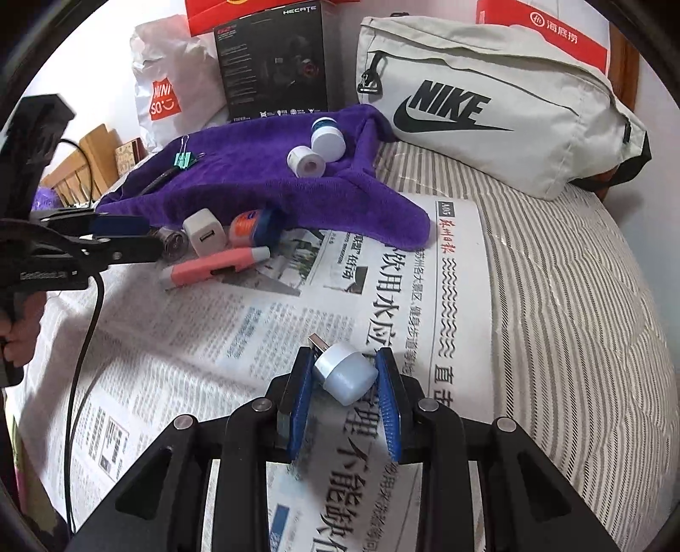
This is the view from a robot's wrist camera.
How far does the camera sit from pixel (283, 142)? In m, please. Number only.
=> 0.307
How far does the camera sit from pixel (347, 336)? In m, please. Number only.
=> 0.138
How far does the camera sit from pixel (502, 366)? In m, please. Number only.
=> 0.120
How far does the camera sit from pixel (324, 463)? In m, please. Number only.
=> 0.096
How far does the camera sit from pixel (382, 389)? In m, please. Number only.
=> 0.094
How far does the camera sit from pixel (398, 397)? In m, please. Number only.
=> 0.081
